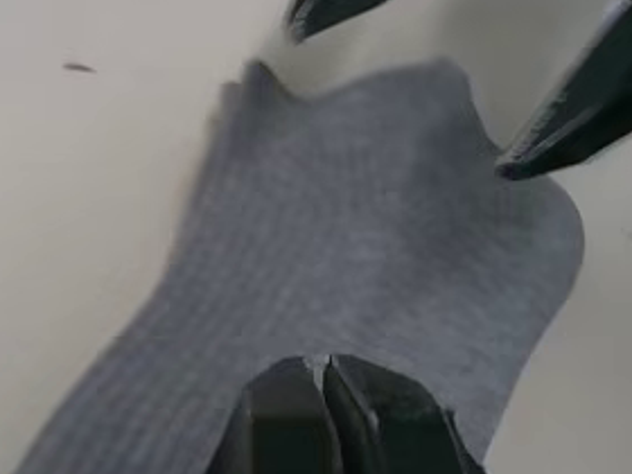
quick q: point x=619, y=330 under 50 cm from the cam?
Yep.
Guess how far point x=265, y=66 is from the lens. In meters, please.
Roughly 0.240 m.
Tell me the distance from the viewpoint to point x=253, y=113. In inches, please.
Roughly 8.9 in.
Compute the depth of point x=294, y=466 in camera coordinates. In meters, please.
Roughly 0.070 m.
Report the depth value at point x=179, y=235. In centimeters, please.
Roughly 20.0 cm.
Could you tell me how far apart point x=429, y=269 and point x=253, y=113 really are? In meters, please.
Roughly 0.060 m.
